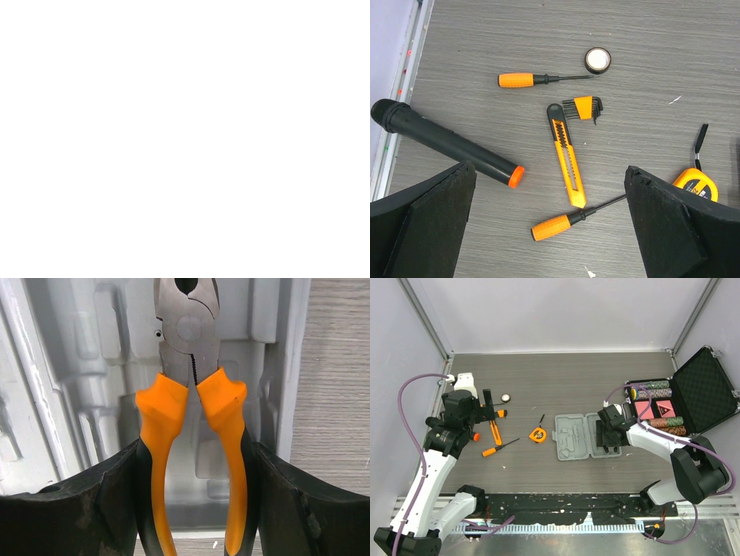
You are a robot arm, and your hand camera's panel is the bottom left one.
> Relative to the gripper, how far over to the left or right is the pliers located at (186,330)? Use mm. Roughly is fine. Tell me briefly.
Approximately 4 millimetres to the left.
